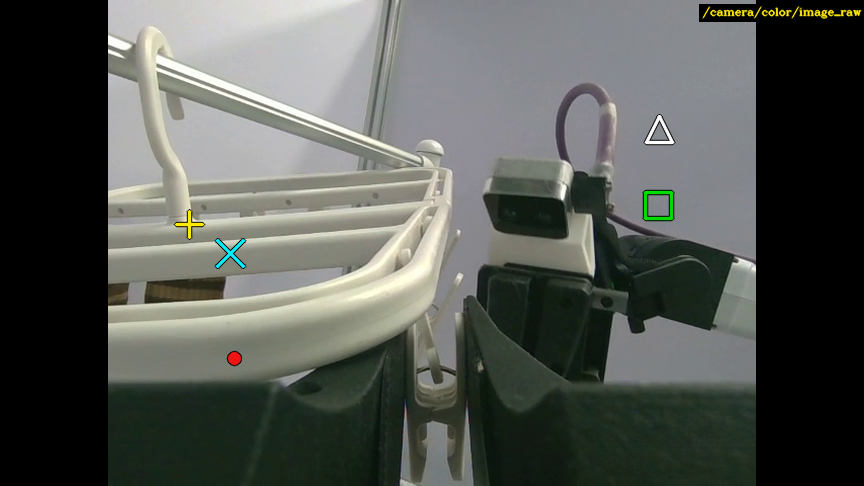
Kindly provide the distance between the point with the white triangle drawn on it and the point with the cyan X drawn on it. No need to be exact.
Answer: 731 mm
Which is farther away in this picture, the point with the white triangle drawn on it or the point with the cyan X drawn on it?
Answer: The point with the white triangle drawn on it
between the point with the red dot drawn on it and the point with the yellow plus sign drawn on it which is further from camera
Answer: The point with the yellow plus sign drawn on it
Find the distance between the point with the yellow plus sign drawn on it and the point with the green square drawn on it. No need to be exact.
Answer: 693 mm
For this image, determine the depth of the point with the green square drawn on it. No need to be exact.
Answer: 715 mm
